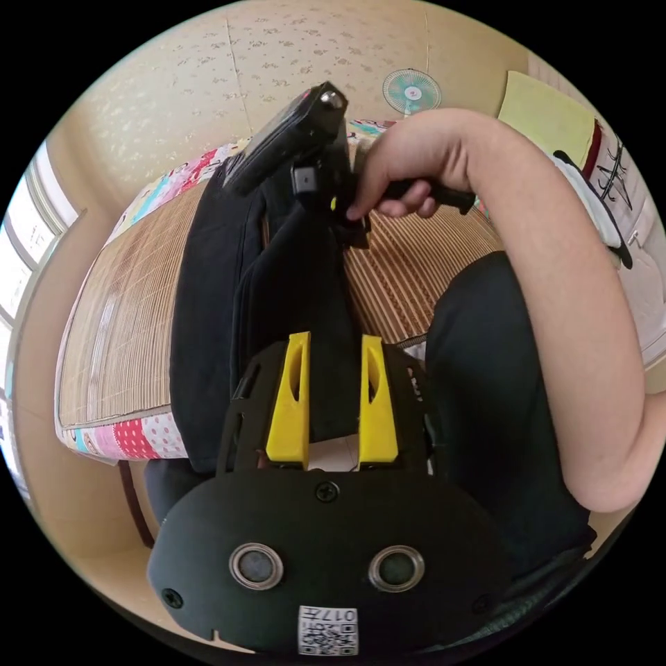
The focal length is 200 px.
Input: is the spot at 382,220 more distant from the lens than the spot at 402,309
Output: Yes.
Input: I'd like the distance from the camera to the spot at 238,204. (in mm)
Output: 373mm.
Input: What distance is the spot at 248,244 from the camera at? (in mm)
Output: 307mm.
